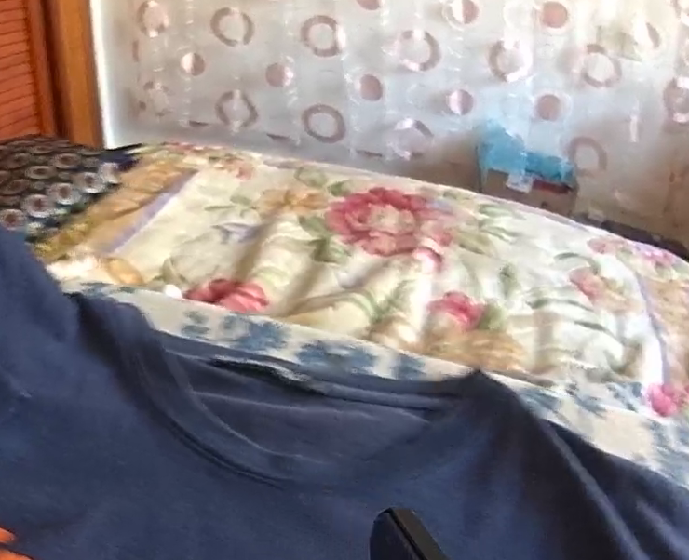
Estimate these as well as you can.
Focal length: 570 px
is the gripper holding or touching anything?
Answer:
It doesn't look like it's holding anything; a dark tip shows in front of the shirt, but I can't tell if it's touching the fabric.
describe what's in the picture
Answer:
A dark blue shirt is spread out in front of floral bedding on a bed, with a sheer circle-patterned curtain behind and a wooden slatted panel at the left.
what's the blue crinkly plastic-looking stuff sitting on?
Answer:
It's on top of a brownish box behind the bed.
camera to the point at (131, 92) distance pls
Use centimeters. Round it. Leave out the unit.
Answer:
207
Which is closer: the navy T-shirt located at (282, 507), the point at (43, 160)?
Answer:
navy T-shirt located at (282, 507)
